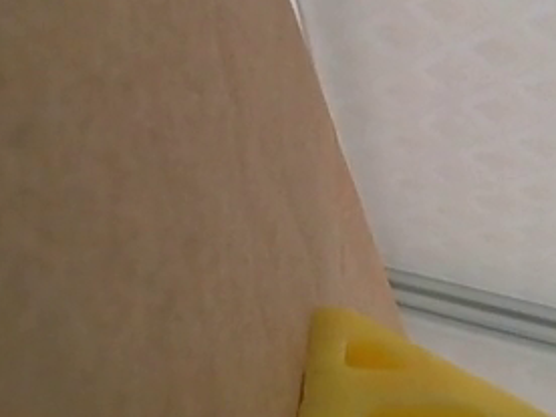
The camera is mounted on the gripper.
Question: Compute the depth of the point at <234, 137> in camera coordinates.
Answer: 8.3 centimeters.

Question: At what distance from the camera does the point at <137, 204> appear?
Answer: 6.4 centimeters.

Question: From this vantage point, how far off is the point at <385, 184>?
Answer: 71.7 centimeters.

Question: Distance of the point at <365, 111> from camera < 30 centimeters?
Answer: No.

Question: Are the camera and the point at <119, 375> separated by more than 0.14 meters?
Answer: No.

